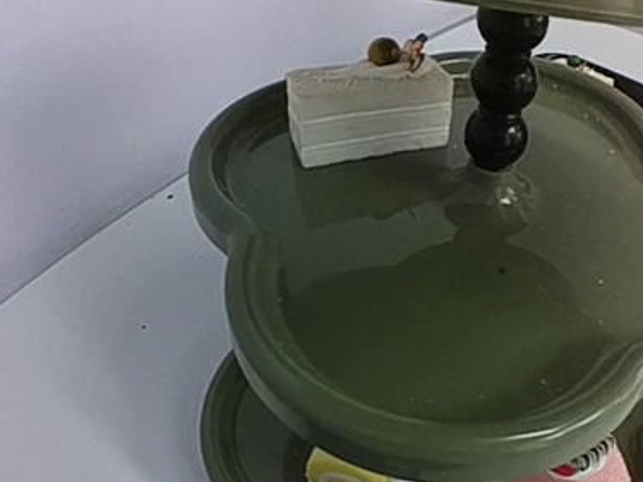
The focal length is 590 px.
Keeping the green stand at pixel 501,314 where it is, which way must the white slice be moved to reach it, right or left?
right
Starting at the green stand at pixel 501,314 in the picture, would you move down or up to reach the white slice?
up
